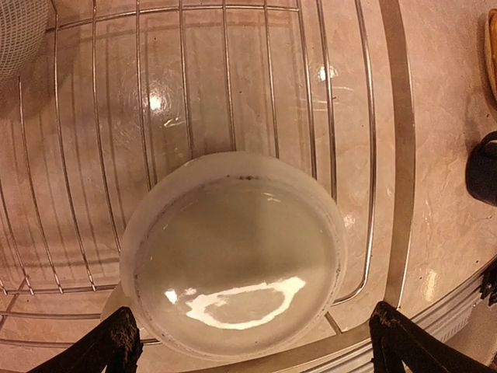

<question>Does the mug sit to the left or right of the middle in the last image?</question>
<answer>right</answer>
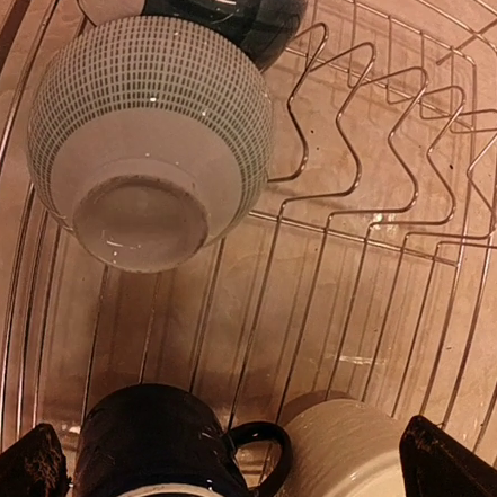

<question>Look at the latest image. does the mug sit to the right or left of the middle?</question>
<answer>left</answer>
